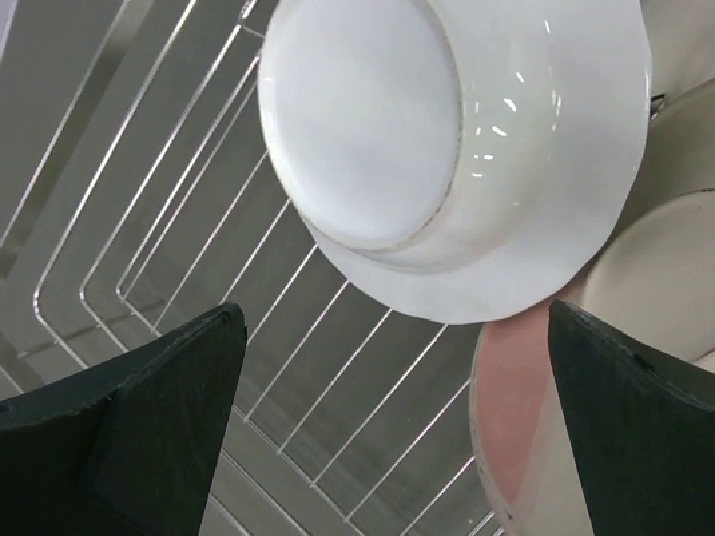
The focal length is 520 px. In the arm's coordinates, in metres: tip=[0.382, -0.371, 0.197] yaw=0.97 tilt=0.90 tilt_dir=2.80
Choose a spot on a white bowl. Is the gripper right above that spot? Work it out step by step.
White bowl: pixel (453, 86)
Going straight down, the gripper lands at: (484, 277)
Gap right in the image ~ 0.010 m (measured in the arm's xy plane; from this camera angle, the point appears left of the landing spot)
Gap up in the image ~ 0.074 m
Image right, in the arm's axes = (cos(yaw), sin(yaw)) = (cos(0.97), sin(0.97)) = (0.565, 0.825)
Image up, in the arm's axes = (-sin(yaw), cos(yaw)) = (-0.825, 0.565)
Move = gap right * image right + gap up * image up = 0.010 * (0.565, 0.825) + 0.074 * (-0.825, 0.565) = (-0.055, 0.050) m
Target = tip + move = (0.382, -0.371) + (-0.055, 0.050) = (0.327, -0.321) m
Length of the move = sqrt((-0.055)**2 + 0.050**2) = 0.074 m
Lined up (within 0.02 m)? 0.074 >= 0.02, so no
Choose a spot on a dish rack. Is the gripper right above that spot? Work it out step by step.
Dish rack: pixel (157, 217)
Going straight down, the gripper lands at: (484, 277)
Gap right in the image ~ -0.234 m
Gap up in the image ~ 0.039 m
Image right, in the arm's axes = (cos(yaw), sin(yaw)) = (cos(0.97), sin(0.97)) = (0.565, 0.825)
Image up, in the arm's axes = (-sin(yaw), cos(yaw)) = (-0.825, 0.565)
Move = gap right * image right + gap up * image up = -0.234 * (0.565, 0.825) + 0.039 * (-0.825, 0.565) = (-0.164, -0.171) m
Target = tip + move = (0.382, -0.371) + (-0.164, -0.171) = (0.218, -0.542) m
Length of the move = sqrt((-0.164)**2 + (-0.171)**2) = 0.237 m
Lined up (within 0.02 m)? 0.237 >= 0.02, so no
